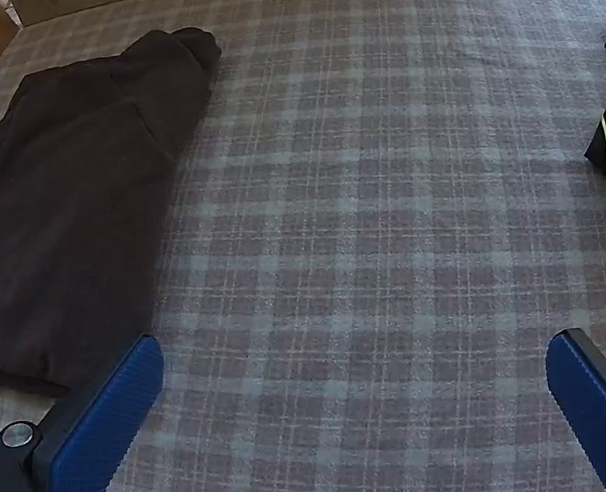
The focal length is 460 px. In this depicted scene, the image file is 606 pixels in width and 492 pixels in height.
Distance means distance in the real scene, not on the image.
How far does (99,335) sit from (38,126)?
18.8 centimetres

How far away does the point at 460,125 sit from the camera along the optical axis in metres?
0.311

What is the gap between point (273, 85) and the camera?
0.355 m

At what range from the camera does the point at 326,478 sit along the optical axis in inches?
9.19

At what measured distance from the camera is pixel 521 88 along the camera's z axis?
0.316m

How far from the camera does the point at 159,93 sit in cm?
32.1

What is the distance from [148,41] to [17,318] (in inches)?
9.75

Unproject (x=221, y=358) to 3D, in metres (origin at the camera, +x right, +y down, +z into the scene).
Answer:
(-0.050, 0.068, 0.272)

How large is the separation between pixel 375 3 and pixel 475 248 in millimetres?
253

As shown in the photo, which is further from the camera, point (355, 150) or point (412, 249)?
point (355, 150)

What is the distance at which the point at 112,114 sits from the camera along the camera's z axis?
0.309m

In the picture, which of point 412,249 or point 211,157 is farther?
point 211,157

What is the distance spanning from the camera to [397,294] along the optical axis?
27.0 cm

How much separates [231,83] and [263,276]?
17.3 cm

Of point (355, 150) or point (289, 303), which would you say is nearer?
point (289, 303)

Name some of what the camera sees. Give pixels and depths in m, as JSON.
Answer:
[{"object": "folded brown garment", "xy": [68, 205], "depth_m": 0.278}, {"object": "checked blanket", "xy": [377, 229], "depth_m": 0.288}]

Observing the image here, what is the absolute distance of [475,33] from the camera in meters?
0.348

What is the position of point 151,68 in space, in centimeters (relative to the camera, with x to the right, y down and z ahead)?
(-12.5, -13.9, 34.1)
